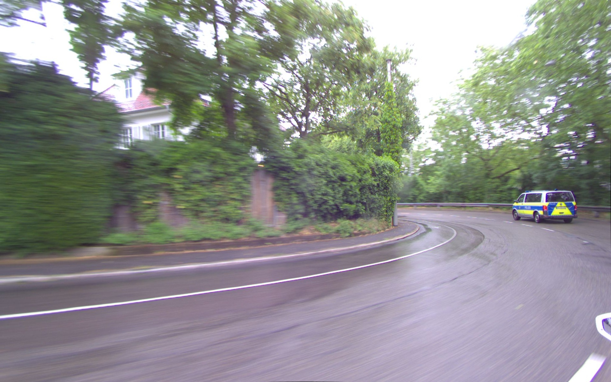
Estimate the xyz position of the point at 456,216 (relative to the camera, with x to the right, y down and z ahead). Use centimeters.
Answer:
(1240, 185, 2616)

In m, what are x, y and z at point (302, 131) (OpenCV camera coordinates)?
(-0.23, -2.63, 14.01)

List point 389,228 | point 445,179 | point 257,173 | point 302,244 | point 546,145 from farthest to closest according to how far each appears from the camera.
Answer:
point 445,179, point 546,145, point 389,228, point 257,173, point 302,244

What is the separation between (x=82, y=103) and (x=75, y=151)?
1022 mm

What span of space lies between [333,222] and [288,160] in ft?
12.6

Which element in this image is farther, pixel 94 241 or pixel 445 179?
pixel 445 179

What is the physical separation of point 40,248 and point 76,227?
0.77 meters

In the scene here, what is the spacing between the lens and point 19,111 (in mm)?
6403

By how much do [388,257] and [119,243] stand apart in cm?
1347

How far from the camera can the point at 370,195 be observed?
15918 mm

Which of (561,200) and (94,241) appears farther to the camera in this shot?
(561,200)

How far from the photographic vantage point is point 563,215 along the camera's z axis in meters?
18.6

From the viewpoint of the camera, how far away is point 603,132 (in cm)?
2437

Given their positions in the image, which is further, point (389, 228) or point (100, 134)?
point (389, 228)

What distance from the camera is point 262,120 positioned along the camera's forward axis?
9771 millimetres

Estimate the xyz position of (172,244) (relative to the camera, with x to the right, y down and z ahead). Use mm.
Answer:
(-3522, 1288, 8157)

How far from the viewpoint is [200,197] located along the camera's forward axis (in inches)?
356

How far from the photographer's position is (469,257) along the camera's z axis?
859cm

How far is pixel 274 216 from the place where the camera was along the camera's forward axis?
433 inches

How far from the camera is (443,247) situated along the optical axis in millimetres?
10328

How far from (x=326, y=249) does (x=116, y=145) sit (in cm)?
618

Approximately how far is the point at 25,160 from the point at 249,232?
5.45m

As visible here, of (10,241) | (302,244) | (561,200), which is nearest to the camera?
(10,241)
